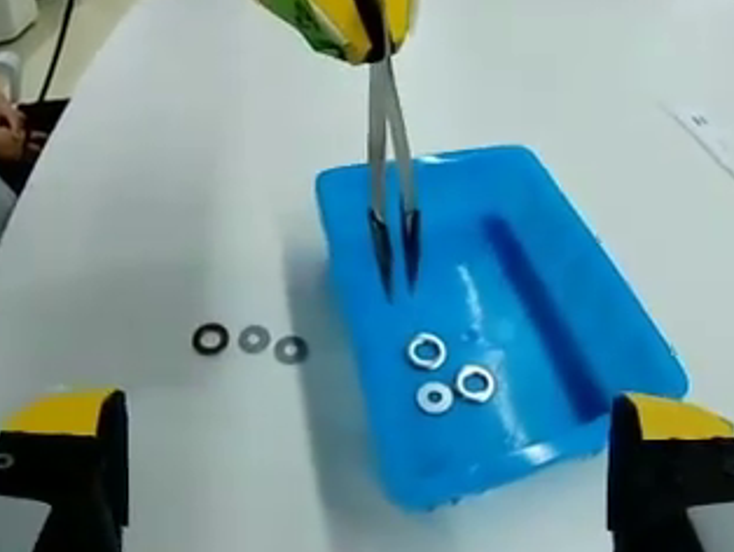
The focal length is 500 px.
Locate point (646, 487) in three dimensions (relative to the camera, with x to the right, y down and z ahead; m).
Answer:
(0.052, 0.044, 0.078)

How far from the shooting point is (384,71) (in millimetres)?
116

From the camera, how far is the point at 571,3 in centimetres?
57.9

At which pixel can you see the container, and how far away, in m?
[606,312], 0.208 m

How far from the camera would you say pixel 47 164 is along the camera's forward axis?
33.5 centimetres

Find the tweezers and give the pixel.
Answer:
(379,141)

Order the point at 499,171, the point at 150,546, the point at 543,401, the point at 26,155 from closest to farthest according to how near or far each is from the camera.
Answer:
the point at 150,546, the point at 543,401, the point at 499,171, the point at 26,155

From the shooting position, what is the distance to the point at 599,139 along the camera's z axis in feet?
1.178

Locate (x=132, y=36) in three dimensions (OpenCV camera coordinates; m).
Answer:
(-0.292, -0.279, 0.501)

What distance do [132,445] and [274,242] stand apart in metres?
0.144

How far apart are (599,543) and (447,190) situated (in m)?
0.201

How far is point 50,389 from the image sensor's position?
0.710 ft

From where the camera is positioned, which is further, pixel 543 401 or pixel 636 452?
pixel 543 401

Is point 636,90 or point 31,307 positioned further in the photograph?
point 636,90

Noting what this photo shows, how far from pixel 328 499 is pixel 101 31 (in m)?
2.926

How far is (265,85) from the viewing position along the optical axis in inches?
16.12

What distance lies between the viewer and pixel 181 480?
7.68 inches

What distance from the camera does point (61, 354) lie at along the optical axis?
0.757 ft

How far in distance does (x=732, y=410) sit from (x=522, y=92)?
31.9 centimetres
